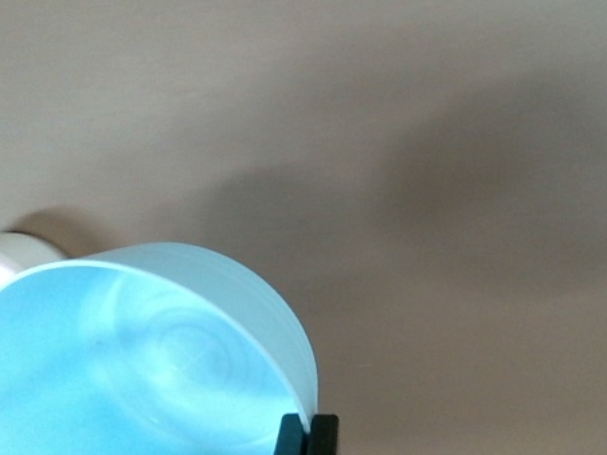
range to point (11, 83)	37 cm
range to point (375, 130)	29 cm
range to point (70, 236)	40 cm
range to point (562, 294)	29 cm
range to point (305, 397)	15 cm
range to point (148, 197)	37 cm
